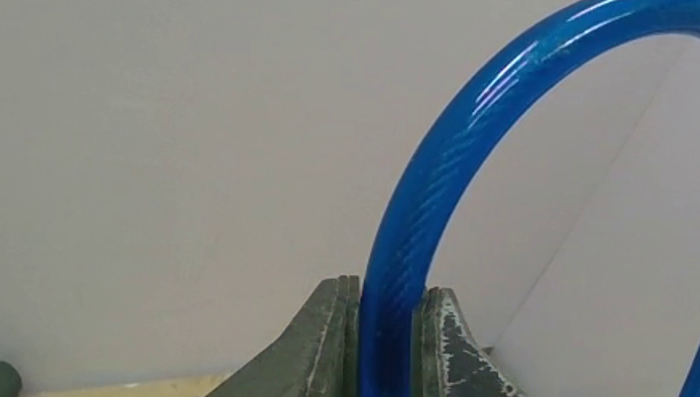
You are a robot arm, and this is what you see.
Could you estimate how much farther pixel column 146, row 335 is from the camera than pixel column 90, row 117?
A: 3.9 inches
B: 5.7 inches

B

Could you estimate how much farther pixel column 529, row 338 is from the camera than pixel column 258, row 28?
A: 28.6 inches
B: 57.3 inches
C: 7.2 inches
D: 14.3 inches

D

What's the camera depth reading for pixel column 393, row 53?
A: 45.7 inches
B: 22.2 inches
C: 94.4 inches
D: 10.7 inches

B

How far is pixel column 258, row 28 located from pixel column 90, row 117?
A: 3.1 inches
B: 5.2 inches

B

